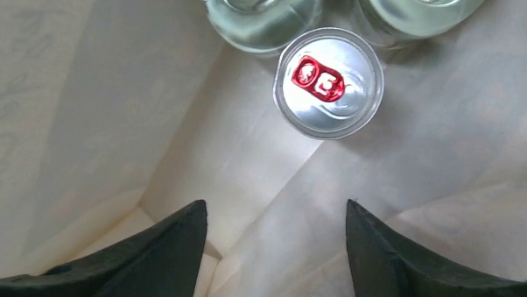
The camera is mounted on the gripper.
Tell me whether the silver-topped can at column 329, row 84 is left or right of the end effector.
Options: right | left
right
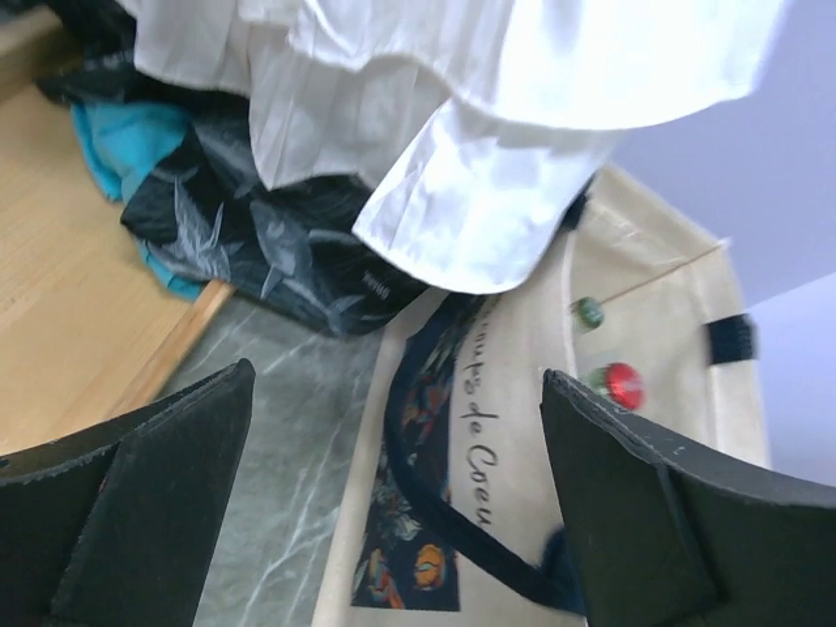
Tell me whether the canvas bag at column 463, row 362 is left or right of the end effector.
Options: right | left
right
